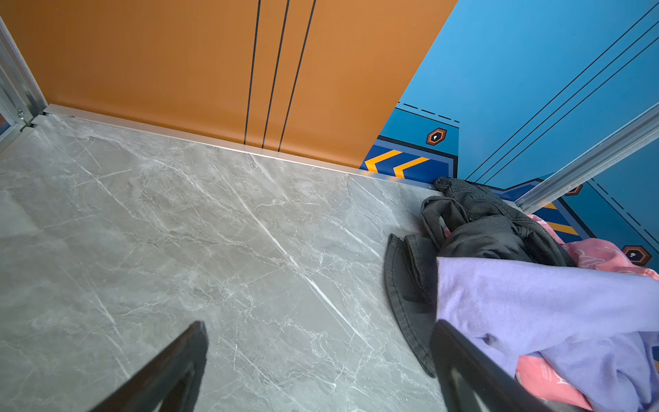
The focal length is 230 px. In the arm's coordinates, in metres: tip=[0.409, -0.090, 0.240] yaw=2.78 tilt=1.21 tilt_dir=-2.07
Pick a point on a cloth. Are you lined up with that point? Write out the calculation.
Cloth: pixel (582, 316)
Going straight down, the gripper lands at: (250, 388)
Offset right in the image ~ 0.382 m
Offset up in the image ~ 0.063 m
Image right, in the arm's axes = (cos(yaw), sin(yaw)) = (cos(2.78), sin(2.78)) = (-0.935, 0.354)
Image up, in the arm's axes = (-sin(yaw), cos(yaw)) = (-0.354, -0.935)
Move = offset right * image right + offset up * image up = 0.382 * (-0.935, 0.354) + 0.063 * (-0.354, -0.935) = (-0.379, 0.076) m
Target = tip + move = (0.409, -0.090) + (-0.379, 0.076) = (0.030, -0.014) m
Distance to move = sqrt((-0.379)**2 + 0.076**2) = 0.387 m
Lined up (within 0.02 m)? 0.387 >= 0.02, so no
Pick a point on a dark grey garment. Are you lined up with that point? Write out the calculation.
Dark grey garment: pixel (493, 232)
Going straight down, the gripper lands at: (250, 388)
Offset right in the image ~ 0.343 m
Offset up in the image ~ 0.189 m
Image right, in the arm's axes = (cos(yaw), sin(yaw)) = (cos(2.78), sin(2.78)) = (-0.935, 0.354)
Image up, in the arm's axes = (-sin(yaw), cos(yaw)) = (-0.354, -0.935)
Move = offset right * image right + offset up * image up = 0.343 * (-0.935, 0.354) + 0.189 * (-0.354, -0.935) = (-0.388, -0.055) m
Target = tip + move = (0.409, -0.090) + (-0.388, -0.055) = (0.021, -0.145) m
Distance to move = sqrt((-0.388)**2 + (-0.055)**2) = 0.392 m
Lined up (within 0.02 m)? 0.392 >= 0.02, so no
